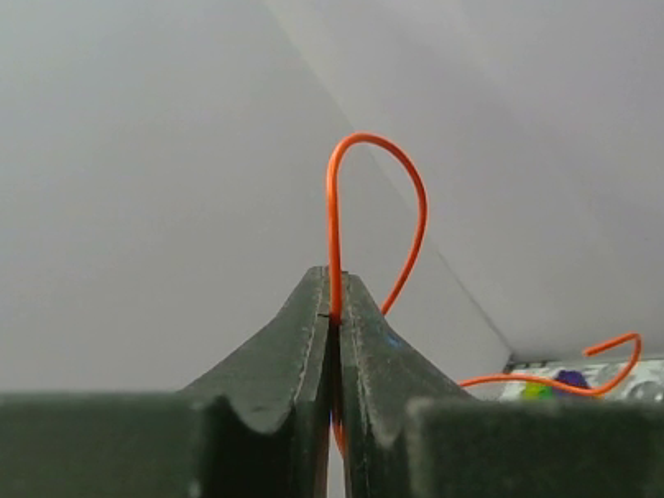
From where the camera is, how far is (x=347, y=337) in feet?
0.335

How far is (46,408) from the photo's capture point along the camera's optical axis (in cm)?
3.4

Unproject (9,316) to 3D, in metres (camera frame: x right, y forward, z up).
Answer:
(-0.307, 0.620, -0.064)

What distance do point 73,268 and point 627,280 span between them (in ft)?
2.207

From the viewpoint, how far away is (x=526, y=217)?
86.4 cm

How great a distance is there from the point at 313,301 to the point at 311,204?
0.744 metres

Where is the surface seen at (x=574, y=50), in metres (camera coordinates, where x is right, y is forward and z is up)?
(0.264, 0.683, 0.216)

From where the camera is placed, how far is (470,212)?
0.912 meters

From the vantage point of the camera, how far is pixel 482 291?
3.278 ft

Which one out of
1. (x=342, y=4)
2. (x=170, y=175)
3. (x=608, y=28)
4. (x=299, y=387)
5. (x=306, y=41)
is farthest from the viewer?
(x=306, y=41)

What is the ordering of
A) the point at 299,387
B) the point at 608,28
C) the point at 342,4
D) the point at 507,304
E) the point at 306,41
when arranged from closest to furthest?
the point at 299,387, the point at 608,28, the point at 342,4, the point at 306,41, the point at 507,304

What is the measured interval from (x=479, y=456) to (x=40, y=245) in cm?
68.4

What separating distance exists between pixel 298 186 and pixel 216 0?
266 mm

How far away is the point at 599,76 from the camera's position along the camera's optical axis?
2.255 feet

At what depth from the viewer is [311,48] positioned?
87.7cm

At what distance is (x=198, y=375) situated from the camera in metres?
0.723

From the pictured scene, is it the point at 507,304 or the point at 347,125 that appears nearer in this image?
the point at 347,125

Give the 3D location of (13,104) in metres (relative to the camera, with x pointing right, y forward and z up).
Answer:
(-0.327, 0.655, 0.149)

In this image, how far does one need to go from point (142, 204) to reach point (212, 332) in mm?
165

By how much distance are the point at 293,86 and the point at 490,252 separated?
370 mm

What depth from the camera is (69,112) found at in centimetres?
68.8

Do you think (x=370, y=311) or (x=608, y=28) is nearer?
(x=370, y=311)

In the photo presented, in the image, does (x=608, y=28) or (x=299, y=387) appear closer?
(x=299, y=387)
